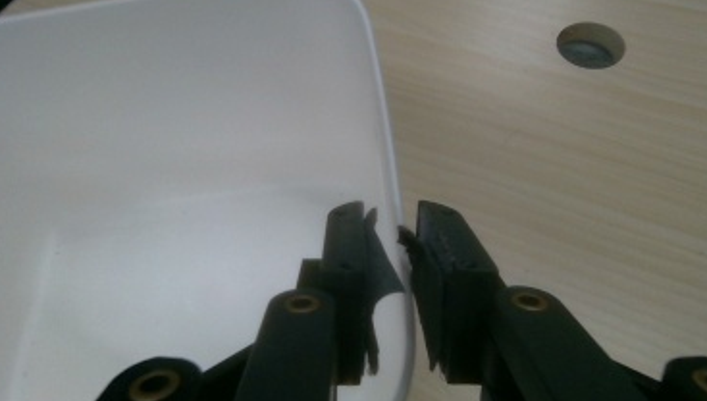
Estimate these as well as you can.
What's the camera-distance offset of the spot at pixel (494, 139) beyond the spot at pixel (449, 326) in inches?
8.6 inches

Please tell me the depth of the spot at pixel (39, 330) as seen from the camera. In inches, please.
10.3 inches

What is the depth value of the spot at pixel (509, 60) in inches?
12.8 inches

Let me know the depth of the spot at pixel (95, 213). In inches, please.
11.3 inches

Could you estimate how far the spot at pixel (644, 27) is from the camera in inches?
12.8 inches

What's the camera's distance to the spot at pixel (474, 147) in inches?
11.7 inches

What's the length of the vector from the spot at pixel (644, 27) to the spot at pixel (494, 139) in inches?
6.2 inches

